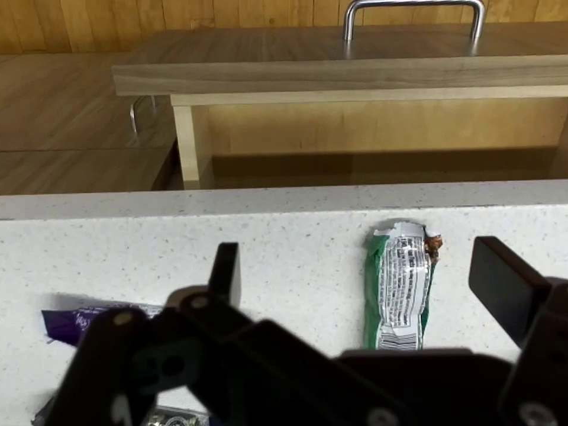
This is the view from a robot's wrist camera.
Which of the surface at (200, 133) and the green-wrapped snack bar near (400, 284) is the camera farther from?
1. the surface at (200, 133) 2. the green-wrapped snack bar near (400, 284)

1.

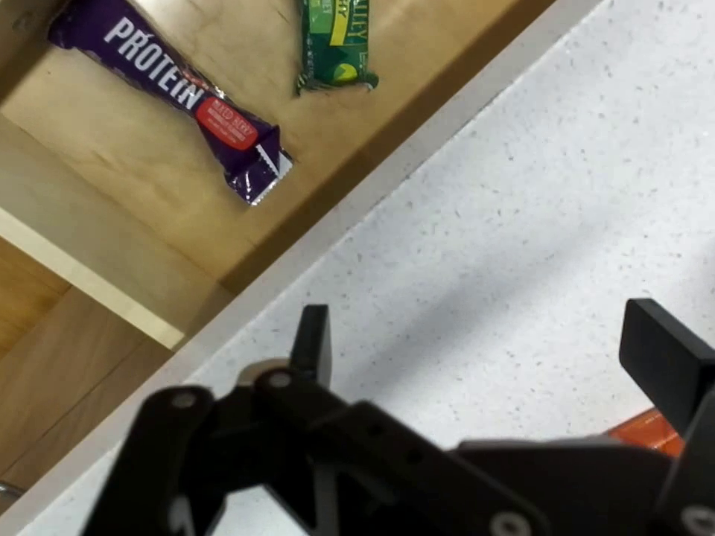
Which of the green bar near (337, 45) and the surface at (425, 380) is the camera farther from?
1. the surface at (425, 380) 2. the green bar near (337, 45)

2.

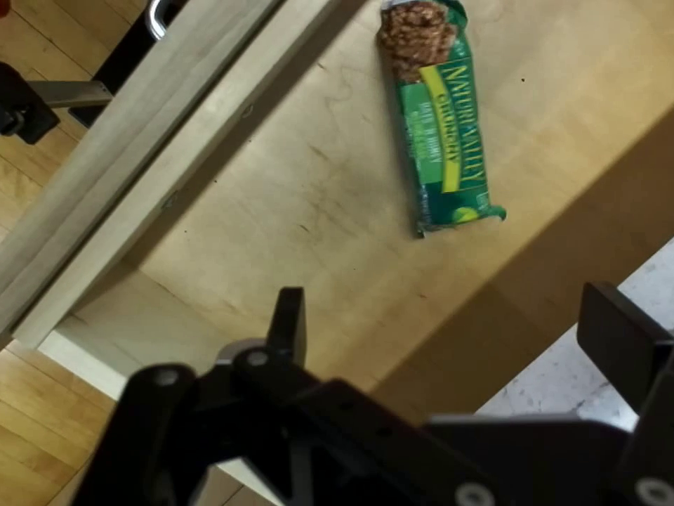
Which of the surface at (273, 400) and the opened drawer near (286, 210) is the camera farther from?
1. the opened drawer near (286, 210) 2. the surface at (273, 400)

1.

